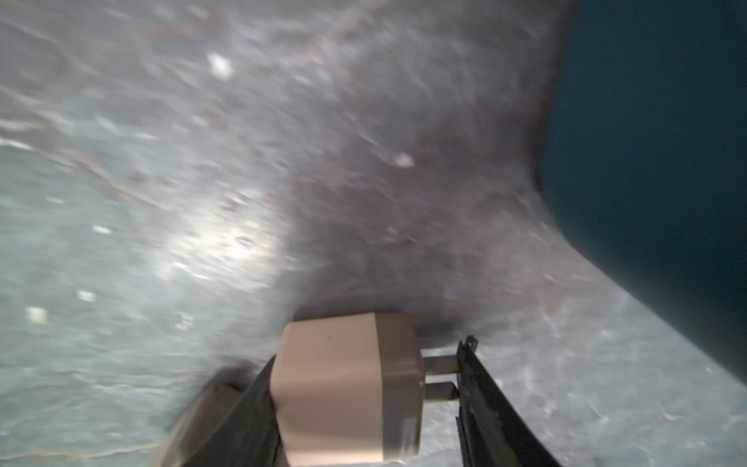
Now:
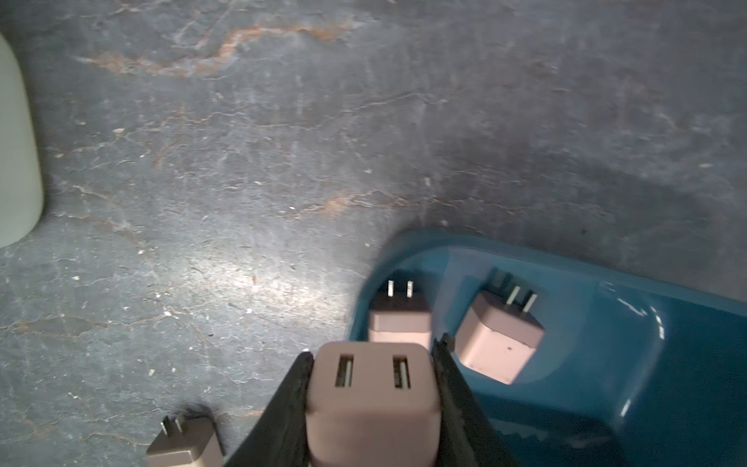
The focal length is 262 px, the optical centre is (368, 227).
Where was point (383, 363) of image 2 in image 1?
moved
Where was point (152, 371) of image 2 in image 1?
[43, 308]
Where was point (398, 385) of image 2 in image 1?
moved
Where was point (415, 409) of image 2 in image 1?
moved
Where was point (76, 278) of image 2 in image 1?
out of view
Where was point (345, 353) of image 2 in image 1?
moved
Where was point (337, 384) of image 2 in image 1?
moved
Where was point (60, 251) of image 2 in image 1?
out of view
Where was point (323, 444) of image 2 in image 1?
moved
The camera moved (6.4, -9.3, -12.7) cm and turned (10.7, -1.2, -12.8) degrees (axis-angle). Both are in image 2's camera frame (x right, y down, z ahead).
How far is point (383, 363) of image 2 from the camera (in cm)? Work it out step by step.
Same point in image 1: it moved, so can't triangulate
Depth ~ 7.9 cm
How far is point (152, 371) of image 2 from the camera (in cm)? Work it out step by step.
Same point in image 1: (43, 308)
Lens distortion: small, but non-square pixels can throw off triangulation
Depth ~ 21.4 cm
